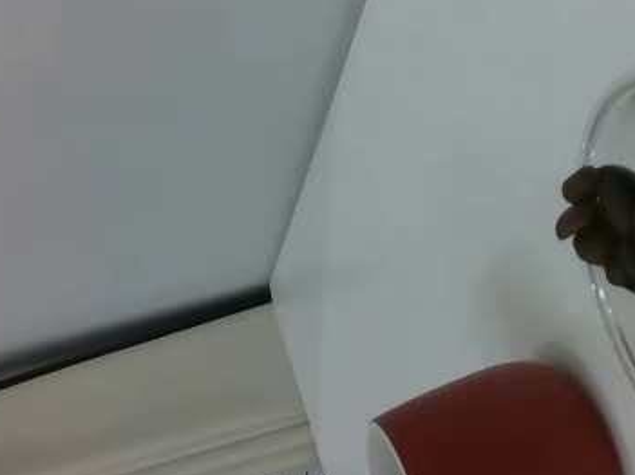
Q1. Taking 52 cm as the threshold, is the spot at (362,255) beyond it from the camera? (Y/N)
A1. Y

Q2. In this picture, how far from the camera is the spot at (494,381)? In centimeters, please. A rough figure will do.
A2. approximately 45 cm

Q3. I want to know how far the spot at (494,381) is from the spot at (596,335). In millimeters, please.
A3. approximately 47 mm

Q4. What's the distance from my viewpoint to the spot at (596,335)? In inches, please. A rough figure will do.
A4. approximately 17 in

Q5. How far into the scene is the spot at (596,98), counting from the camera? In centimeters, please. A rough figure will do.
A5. approximately 39 cm

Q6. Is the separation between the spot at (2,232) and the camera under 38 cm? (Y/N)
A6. N

